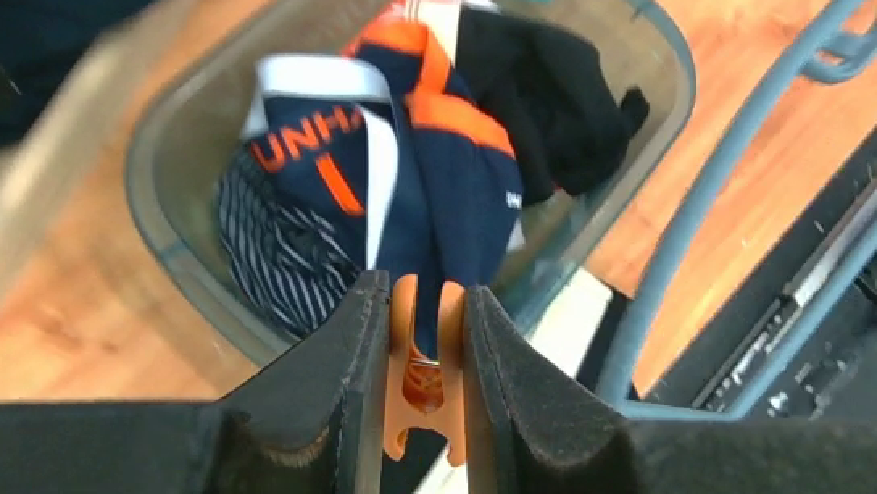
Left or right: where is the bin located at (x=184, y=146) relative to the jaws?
Left
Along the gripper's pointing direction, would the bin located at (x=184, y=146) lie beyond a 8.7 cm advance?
Yes
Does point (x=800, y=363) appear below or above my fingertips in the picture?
Below
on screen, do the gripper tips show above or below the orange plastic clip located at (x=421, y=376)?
Above
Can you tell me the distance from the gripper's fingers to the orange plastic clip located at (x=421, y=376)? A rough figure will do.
2 cm
